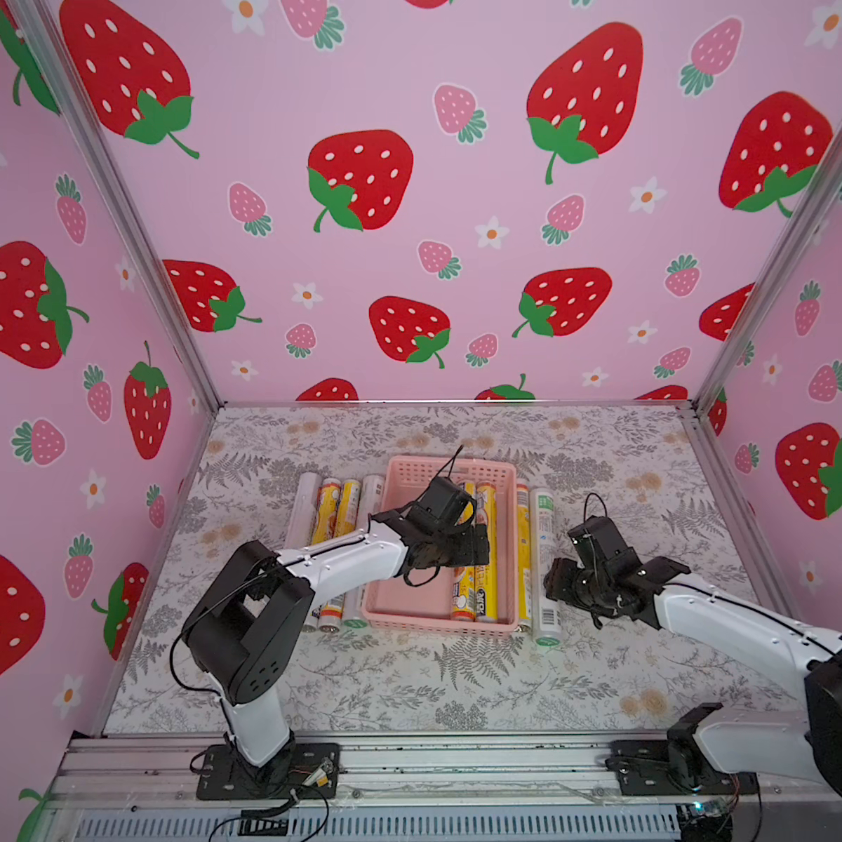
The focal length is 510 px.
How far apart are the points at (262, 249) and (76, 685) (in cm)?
79.2
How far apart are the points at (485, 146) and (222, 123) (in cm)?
42.5
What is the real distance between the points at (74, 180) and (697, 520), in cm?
124.9
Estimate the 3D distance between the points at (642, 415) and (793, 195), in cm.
50.4
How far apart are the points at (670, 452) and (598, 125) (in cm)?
67.4
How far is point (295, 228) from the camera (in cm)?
95.1
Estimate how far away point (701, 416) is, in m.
1.266
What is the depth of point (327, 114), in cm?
81.1
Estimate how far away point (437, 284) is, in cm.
103.2
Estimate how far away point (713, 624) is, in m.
0.543
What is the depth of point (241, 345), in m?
1.118
